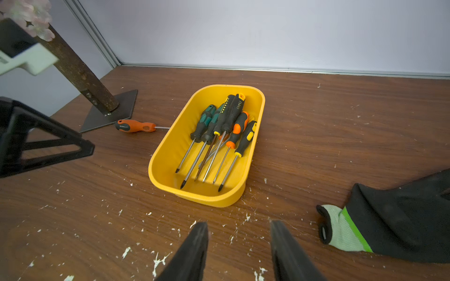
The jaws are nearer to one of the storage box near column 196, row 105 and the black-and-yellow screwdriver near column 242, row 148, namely the black-and-yellow screwdriver.
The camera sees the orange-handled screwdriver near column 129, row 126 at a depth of 40.2 cm.
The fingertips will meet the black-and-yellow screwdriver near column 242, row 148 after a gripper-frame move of 1.4 cm right, 6.8 cm down and 22.0 cm forward.
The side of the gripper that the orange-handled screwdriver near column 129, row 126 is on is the left.
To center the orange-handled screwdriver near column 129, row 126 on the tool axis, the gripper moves 27.3 cm left and 5.9 cm down.
